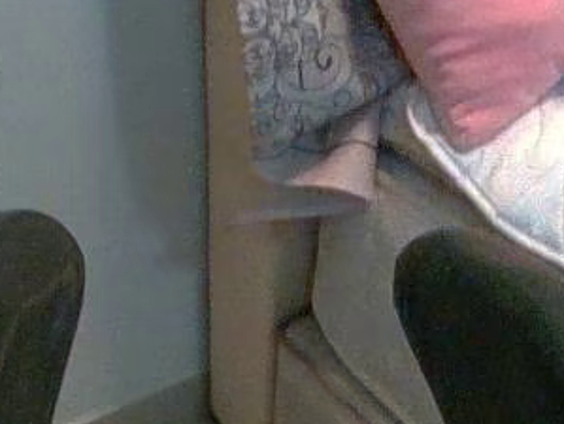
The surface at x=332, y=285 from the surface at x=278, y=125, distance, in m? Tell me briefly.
~0.207 metres

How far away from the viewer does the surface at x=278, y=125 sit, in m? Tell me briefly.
I'd say 0.679 metres.

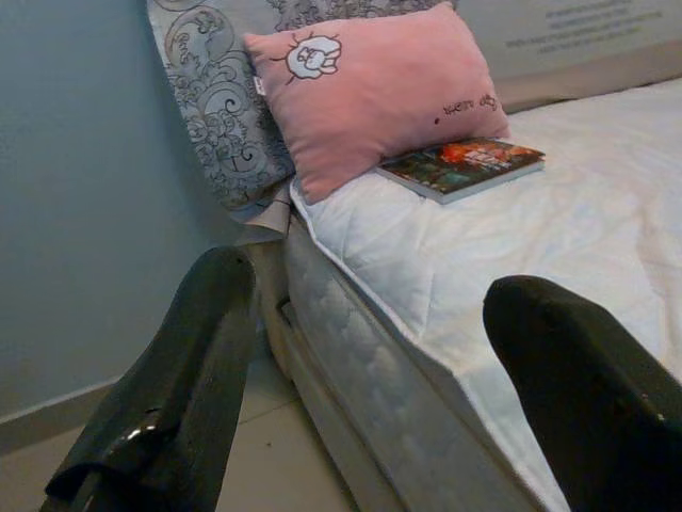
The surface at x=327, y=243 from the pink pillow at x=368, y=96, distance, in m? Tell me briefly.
~0.218 metres

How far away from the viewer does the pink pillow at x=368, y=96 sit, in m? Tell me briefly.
I'd say 0.611 metres.

